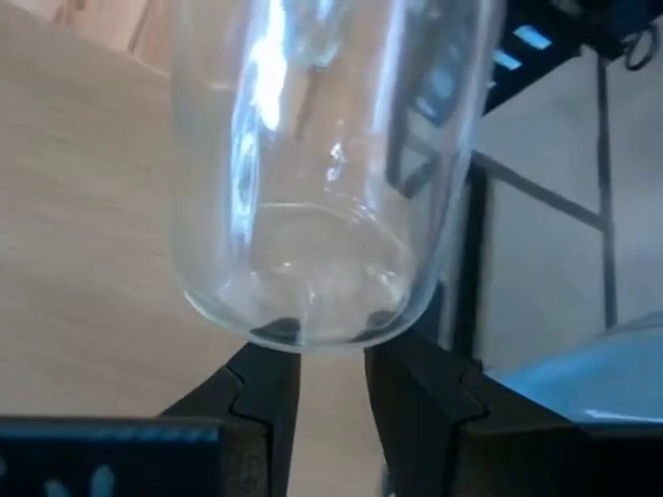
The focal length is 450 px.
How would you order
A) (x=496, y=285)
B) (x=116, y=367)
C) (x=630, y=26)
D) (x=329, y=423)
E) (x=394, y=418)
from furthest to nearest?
(x=496, y=285) > (x=630, y=26) > (x=329, y=423) > (x=116, y=367) > (x=394, y=418)

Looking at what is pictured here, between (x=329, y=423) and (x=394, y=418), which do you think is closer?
(x=394, y=418)

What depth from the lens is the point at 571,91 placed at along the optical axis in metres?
2.14

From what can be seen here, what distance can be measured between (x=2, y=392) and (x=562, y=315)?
72.09 inches

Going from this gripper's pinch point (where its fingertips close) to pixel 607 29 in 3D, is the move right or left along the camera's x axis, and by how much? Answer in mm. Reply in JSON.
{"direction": "right", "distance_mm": 329}

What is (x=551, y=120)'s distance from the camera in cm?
199.3

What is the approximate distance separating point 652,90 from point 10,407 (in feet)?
10.20

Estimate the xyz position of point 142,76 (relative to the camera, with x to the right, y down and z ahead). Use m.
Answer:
(-0.064, -0.058, 0.147)

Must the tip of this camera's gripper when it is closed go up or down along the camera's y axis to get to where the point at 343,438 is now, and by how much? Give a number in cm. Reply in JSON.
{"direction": "down", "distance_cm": 4.2}

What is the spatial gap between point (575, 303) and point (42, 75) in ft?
6.23

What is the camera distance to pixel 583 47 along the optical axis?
578mm

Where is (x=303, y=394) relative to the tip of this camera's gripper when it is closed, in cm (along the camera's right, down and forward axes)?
(-1.1, 2.7, 3.5)

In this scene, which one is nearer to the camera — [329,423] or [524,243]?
[329,423]

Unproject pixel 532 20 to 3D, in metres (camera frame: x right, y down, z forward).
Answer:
(0.237, -0.271, 0.549)

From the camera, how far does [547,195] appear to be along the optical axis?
1.83m

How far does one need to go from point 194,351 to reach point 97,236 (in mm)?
45

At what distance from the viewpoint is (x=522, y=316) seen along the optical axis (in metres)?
1.58

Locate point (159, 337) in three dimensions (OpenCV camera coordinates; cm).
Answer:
(-5.1, 2.6, 12.8)

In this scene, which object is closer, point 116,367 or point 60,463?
point 60,463

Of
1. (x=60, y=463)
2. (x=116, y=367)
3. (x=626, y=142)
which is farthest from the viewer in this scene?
(x=626, y=142)

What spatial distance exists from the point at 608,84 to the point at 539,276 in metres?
1.27

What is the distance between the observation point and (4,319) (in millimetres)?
111

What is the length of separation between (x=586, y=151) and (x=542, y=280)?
29.53 inches

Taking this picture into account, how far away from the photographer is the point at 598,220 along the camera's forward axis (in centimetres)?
194.7

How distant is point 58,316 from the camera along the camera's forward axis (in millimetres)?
117

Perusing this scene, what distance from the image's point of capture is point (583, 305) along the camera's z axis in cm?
174.6

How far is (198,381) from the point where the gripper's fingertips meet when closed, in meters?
0.05
